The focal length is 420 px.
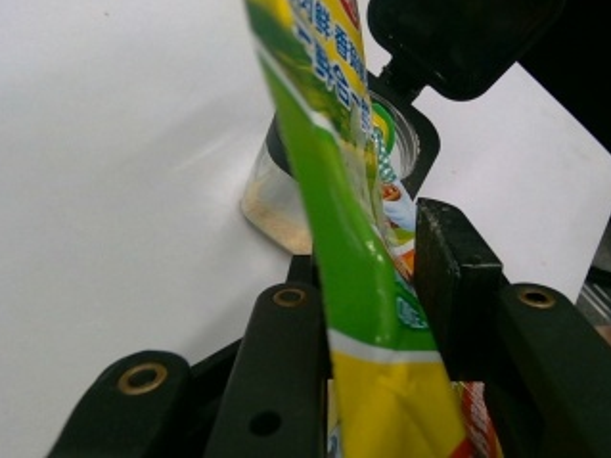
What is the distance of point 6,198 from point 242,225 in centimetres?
11.3

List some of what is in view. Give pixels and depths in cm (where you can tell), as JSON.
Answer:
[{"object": "pouch", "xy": [341, 181]}, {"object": "jar", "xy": [269, 194], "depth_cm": 22.1}]

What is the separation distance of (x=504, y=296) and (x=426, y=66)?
0.17 metres

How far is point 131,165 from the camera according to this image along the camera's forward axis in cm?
23.9

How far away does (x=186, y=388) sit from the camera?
0.204ft

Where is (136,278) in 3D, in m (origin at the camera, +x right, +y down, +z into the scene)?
(-0.084, 0.025, 0.217)

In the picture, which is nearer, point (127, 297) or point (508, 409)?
point (508, 409)

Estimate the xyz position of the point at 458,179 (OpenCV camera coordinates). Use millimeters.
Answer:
(122, -40, 321)

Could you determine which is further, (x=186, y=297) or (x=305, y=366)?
(x=186, y=297)

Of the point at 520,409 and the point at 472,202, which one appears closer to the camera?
the point at 520,409

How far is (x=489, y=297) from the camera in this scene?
75 millimetres

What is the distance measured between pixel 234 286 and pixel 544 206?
274mm

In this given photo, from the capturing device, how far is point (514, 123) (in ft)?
1.22

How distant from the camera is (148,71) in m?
0.27

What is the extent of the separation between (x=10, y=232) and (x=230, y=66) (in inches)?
6.48

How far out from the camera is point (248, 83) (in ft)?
0.95

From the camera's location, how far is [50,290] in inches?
8.01

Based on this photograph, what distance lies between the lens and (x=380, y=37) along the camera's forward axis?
0.687 ft
